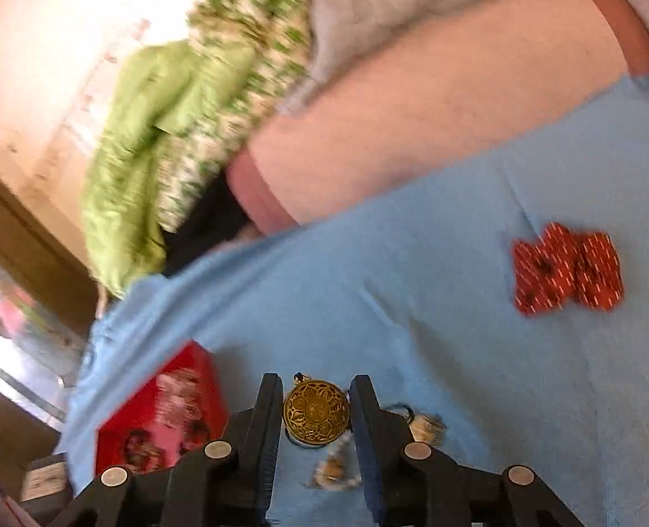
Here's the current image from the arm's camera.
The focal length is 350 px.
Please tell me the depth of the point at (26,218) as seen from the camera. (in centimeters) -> Roughly 91.3 cm from the viewpoint.
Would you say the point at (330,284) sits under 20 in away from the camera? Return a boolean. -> True
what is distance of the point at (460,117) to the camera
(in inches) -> The camera is 16.9 in from the point at (460,117).
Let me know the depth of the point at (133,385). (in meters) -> 0.481 m, roughly.
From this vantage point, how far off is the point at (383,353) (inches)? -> Around 11.4 in.
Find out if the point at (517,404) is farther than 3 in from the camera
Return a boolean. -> True
